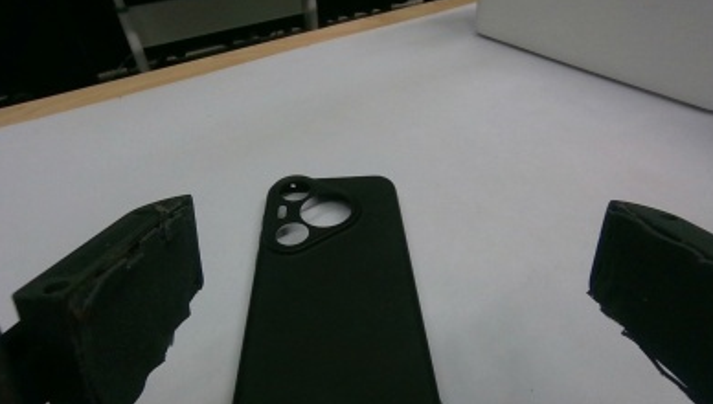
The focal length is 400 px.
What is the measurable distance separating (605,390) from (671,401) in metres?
0.024

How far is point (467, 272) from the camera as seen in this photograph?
0.671ft

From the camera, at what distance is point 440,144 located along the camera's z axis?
29.5 centimetres

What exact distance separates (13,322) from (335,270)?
6.08 inches

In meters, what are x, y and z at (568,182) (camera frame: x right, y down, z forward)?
(0.138, -0.013, 0.257)

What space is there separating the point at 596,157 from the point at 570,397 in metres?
0.184

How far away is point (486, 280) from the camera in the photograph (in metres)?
0.200

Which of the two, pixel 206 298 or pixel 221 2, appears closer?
pixel 206 298

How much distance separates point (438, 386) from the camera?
161mm

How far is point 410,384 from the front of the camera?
152 millimetres

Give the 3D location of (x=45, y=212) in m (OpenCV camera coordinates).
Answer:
(-0.194, 0.006, 0.247)

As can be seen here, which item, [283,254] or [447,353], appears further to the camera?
[283,254]

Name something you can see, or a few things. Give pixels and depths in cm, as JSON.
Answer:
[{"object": "black case", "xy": [337, 289], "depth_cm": 18.6}, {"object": "white bin", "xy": [631, 33], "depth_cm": 33.3}]

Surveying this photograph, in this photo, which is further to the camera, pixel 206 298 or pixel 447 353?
pixel 206 298

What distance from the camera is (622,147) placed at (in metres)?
0.285

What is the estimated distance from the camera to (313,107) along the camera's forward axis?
1.122 feet

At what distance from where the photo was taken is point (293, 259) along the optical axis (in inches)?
7.88

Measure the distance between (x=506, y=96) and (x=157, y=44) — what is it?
159.8 cm
